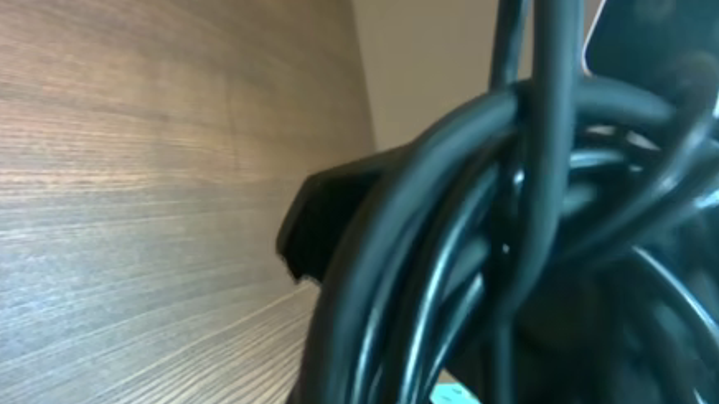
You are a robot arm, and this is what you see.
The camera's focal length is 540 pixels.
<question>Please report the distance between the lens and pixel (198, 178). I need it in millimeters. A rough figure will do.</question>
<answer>~437 mm</answer>
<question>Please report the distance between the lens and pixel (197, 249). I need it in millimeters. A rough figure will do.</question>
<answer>~419 mm</answer>
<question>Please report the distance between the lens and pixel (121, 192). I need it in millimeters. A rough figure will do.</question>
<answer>~353 mm</answer>
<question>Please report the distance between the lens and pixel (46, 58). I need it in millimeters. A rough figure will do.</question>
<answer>~315 mm</answer>
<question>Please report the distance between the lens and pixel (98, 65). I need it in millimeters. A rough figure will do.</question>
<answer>~353 mm</answer>
